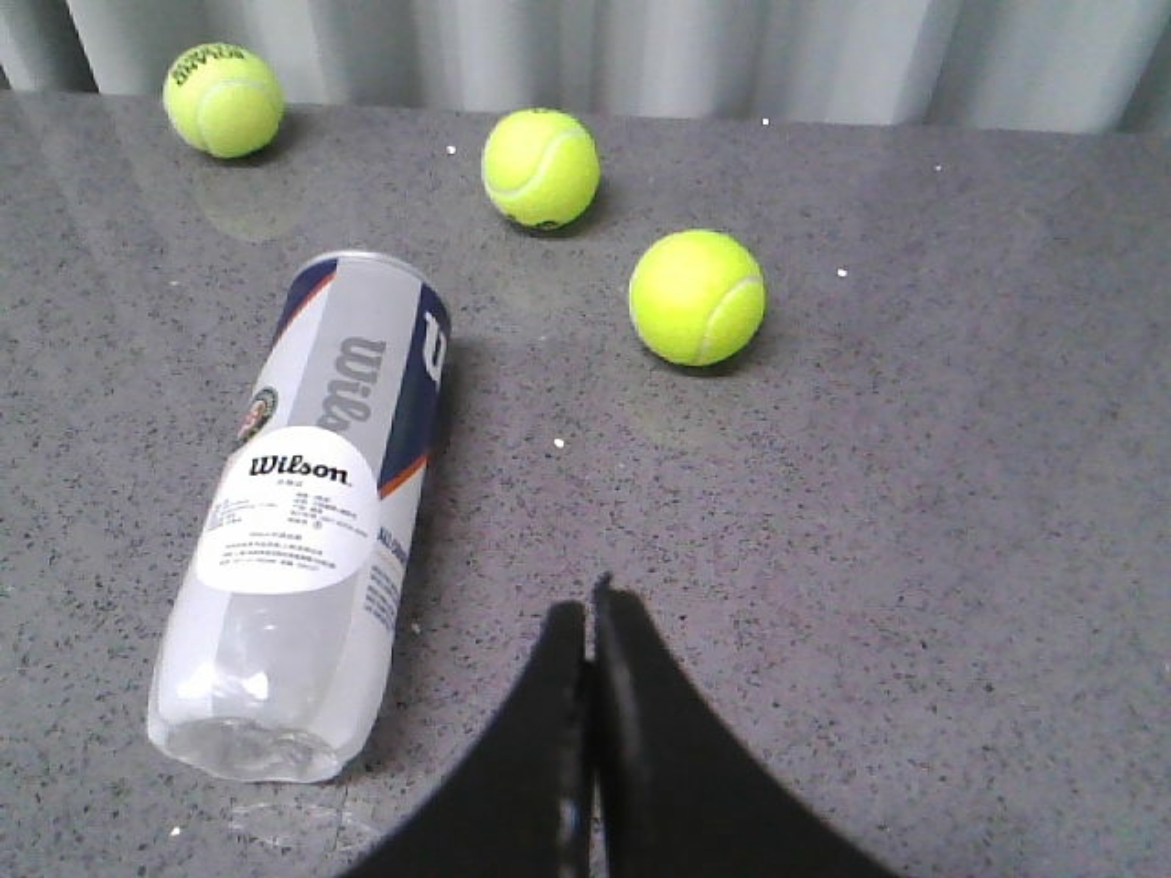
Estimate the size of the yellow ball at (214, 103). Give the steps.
True size ~ 6.7 cm
Endpoints: (172, 125), (274, 74)
Apparent size = sqrt((274 - 172)**2 + (125 - 74)**2) = 114 px
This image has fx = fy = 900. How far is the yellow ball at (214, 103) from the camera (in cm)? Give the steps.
Depth = focal length * true size / apparent size = 900 * 6.7 / 114 = 52.9 cm
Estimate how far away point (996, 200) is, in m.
0.570
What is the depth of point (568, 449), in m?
0.425
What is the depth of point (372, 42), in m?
0.616
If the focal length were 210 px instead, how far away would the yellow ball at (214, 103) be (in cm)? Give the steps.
Depth = focal length * true size / apparent size = 210 * 6.7 / 114 = 12.3 cm
